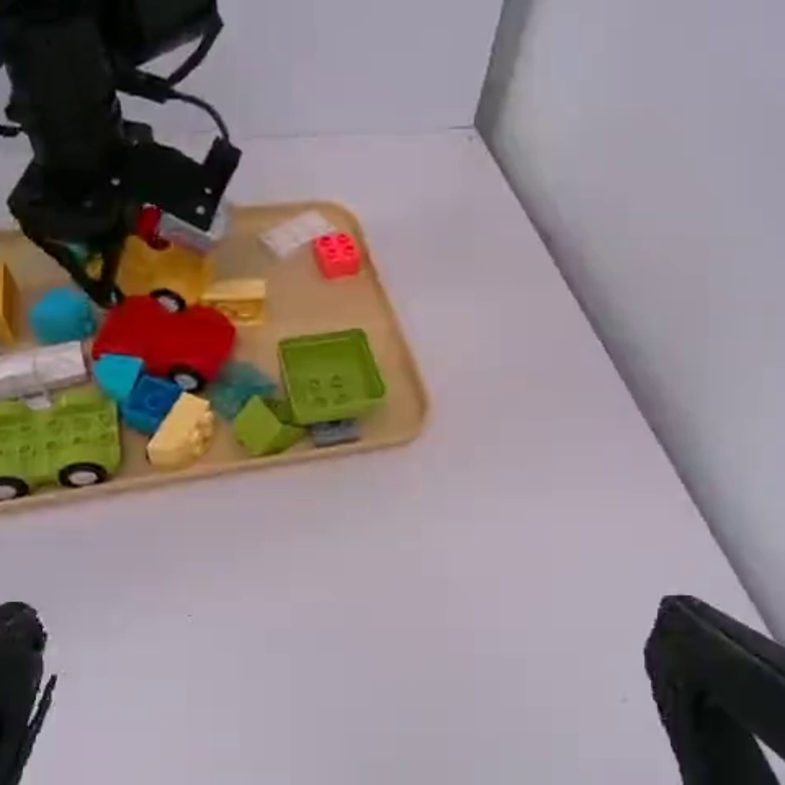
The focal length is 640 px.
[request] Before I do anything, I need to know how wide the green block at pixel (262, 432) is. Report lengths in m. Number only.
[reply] 0.040
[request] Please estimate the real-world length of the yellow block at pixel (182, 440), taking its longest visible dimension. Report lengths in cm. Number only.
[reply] 5.1
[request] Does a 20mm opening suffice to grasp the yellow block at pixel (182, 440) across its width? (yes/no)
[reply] No
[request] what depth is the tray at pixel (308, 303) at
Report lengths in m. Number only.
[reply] 0.528
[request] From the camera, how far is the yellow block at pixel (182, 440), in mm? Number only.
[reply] 411
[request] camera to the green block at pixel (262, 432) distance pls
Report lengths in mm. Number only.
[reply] 425
